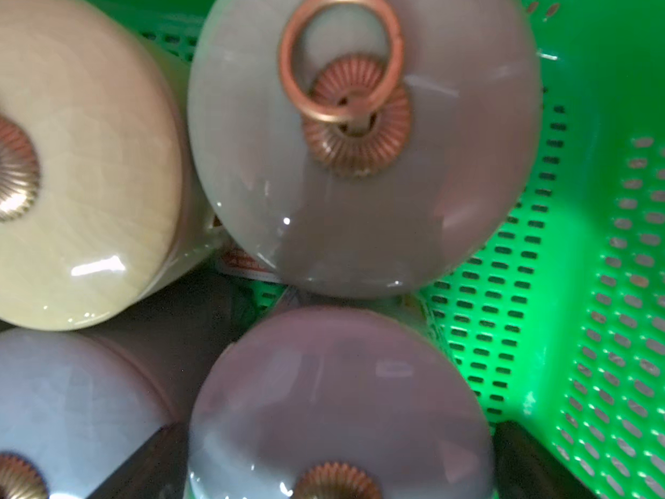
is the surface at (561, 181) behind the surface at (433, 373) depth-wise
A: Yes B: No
A
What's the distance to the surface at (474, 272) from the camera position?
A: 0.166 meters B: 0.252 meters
A
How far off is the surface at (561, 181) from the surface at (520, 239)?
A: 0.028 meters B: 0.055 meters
A
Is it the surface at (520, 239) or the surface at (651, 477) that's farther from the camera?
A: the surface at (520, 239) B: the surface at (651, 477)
A
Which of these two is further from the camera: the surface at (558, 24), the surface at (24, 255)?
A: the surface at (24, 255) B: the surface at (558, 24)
B
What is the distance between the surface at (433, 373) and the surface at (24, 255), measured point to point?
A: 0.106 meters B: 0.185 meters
A
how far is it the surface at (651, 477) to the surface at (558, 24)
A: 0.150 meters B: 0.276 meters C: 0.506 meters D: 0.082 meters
A
